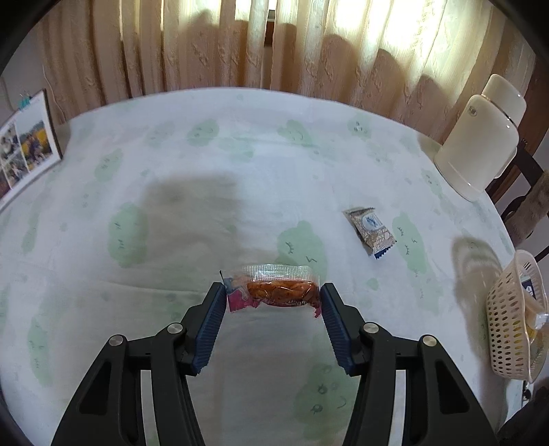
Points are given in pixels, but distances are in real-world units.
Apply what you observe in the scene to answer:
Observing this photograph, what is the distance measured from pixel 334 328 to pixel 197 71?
855mm

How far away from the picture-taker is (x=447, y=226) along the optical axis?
8.28 inches

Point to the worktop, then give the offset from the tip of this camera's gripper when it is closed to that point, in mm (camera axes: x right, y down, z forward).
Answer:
(206, 172), offset (-68, -97, 71)

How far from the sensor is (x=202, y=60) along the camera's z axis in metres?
0.54

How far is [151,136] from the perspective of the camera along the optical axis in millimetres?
231

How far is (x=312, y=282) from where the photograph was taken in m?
0.12

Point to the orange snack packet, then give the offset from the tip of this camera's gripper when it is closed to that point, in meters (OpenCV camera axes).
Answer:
[275, 291], offset (0.001, -0.004, -0.021)

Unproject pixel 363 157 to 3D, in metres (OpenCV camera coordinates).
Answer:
(0.121, -0.100, 0.252)

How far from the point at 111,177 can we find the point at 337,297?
25.7 cm

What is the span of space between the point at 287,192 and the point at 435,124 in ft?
3.28

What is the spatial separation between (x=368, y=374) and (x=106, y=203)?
24.4 centimetres

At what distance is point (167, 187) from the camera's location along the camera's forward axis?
185 mm

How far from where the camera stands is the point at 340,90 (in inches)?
25.39

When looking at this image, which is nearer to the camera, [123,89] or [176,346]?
[176,346]

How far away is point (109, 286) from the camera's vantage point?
0.13 metres

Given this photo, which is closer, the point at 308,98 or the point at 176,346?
the point at 176,346

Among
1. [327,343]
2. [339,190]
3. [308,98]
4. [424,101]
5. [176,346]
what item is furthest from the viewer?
[424,101]

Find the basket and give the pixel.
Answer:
[511, 330]

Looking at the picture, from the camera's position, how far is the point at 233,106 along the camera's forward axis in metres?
0.26

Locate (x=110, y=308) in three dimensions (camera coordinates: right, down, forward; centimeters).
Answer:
(-12.4, 5.7, 11.8)

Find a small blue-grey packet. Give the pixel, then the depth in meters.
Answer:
(370, 231), 0.168 meters
